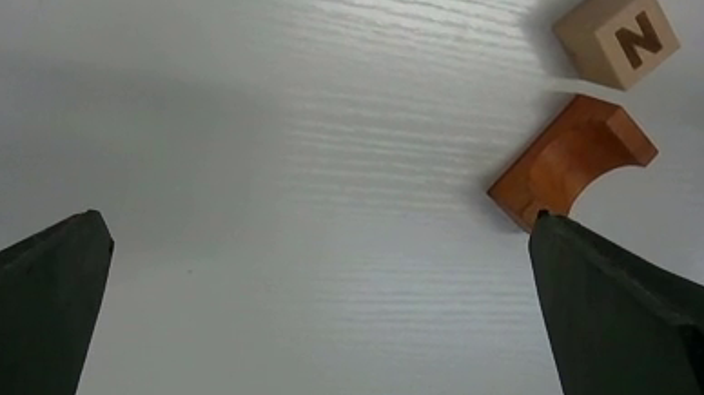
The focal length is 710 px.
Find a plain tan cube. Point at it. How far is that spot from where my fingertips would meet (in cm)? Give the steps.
Where the fingertips would meet: pixel (315, 229), depth ≈ 14.9 cm
Plain tan cube: pixel (617, 35), depth ≈ 27.2 cm
Ahead = object depth − fingertip depth = 27.2 − 14.9 = 12.3 cm
Right of the fingertips ≈ 11.0 cm
Down from the fingertips ≈ -5.9 cm
Total distance = √(ahead² + right² + down²) = √(12.3² + 11.0² + (-5.9)²) = 17.5 cm
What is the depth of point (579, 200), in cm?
31.8
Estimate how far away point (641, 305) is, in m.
0.094
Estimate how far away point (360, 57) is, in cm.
27.8
